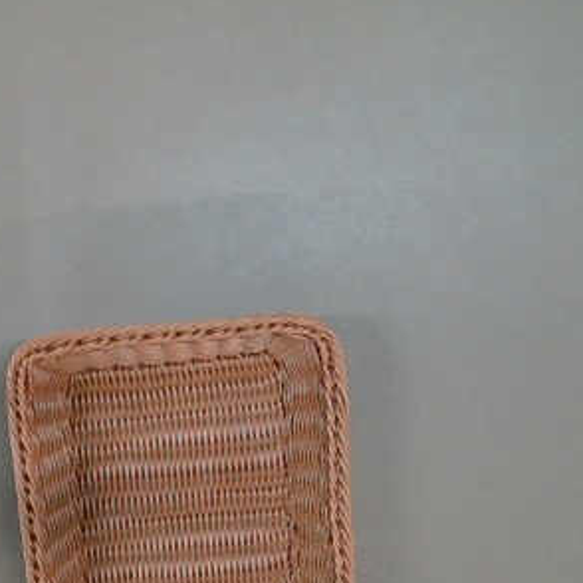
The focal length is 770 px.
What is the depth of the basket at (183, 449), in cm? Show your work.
Real span ≈ 24.1 cm
Edges: (26, 555), (350, 530)
Span in pixels = √((350 − 26)² + (555 − 530)²) = 325 px
Depth = focal length × real span / span in pixels = 770 × 24.1 / 325 = 57.1 cm
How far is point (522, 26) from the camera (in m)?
0.58
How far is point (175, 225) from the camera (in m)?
0.60
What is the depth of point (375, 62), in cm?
58.1
